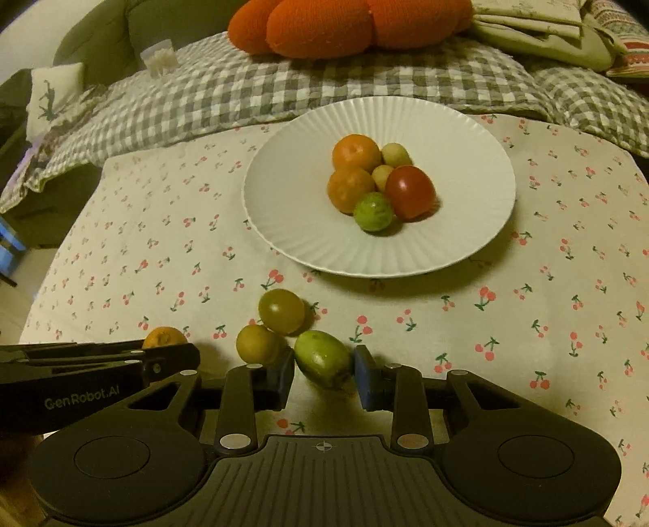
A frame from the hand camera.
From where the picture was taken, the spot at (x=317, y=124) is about 271 mm away.
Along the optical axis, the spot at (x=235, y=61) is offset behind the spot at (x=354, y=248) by 165 mm.
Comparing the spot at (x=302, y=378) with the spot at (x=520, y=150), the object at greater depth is the spot at (x=520, y=150).
